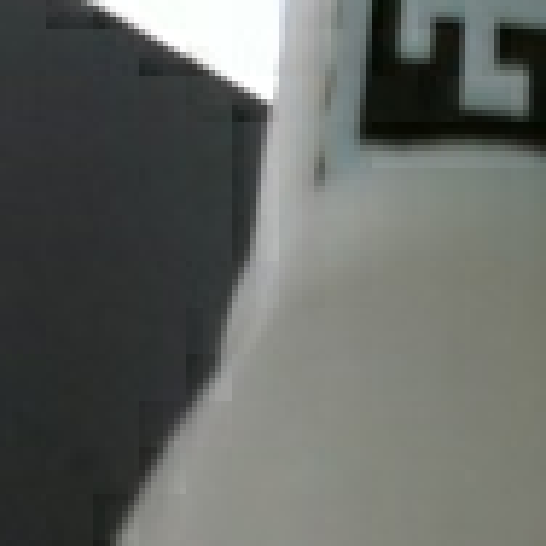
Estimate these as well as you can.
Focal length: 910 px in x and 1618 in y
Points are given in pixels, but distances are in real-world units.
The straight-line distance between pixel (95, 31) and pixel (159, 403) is 7.9 centimetres.
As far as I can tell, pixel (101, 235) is 24.9 centimetres from the camera.
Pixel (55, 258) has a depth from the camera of 25.6 centimetres.
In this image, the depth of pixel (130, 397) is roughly 27.8 centimetres.
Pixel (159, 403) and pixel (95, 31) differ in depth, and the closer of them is pixel (95, 31).
